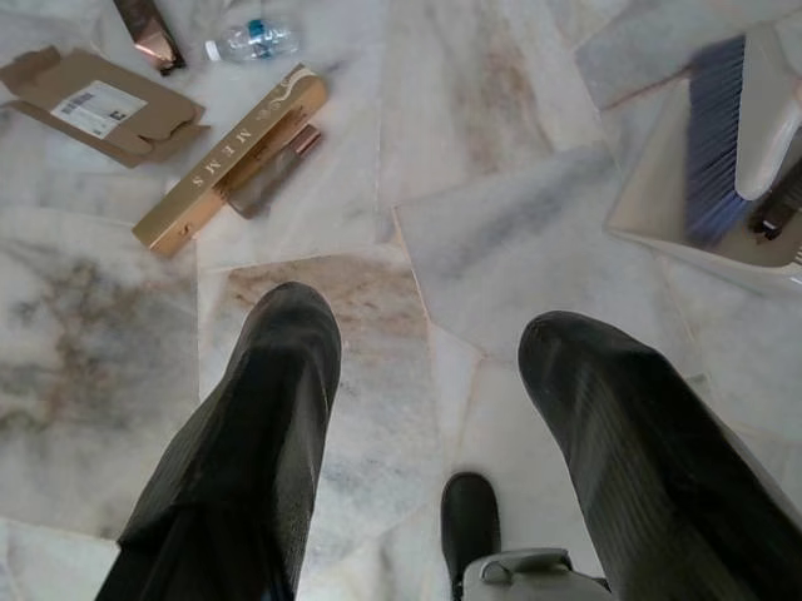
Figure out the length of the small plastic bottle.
146 mm.
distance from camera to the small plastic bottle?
793 mm.
